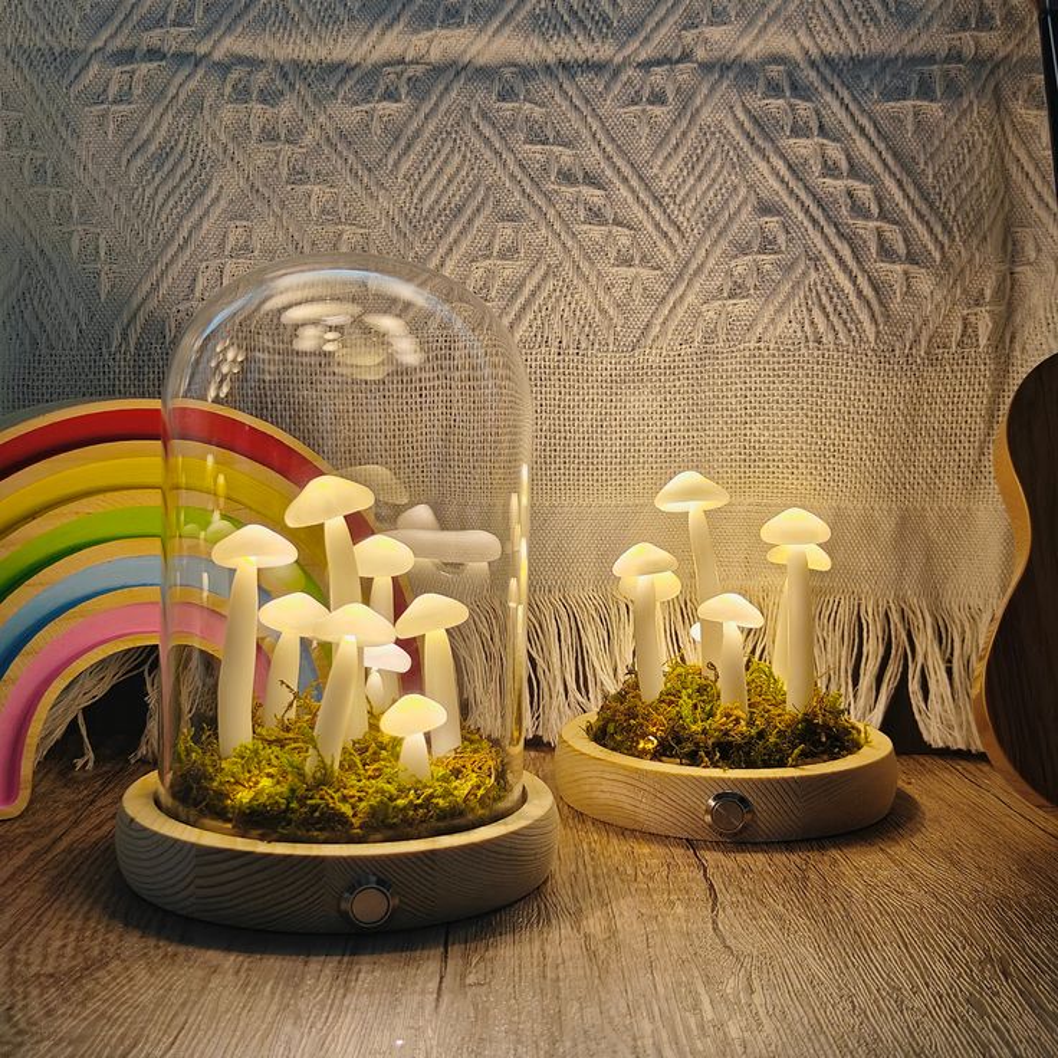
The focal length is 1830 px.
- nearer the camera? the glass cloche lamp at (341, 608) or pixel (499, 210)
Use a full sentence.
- Between pixel (499, 210) and the glass cloche lamp at (341, 608), the nearer to the camera turns out to be the glass cloche lamp at (341, 608).
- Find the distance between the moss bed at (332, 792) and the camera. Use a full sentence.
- In camera coordinates, the moss bed at (332, 792) has a depth of 48.9 cm.
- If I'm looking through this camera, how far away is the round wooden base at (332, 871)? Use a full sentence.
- The round wooden base at (332, 871) sits 47.1 cm from the camera.
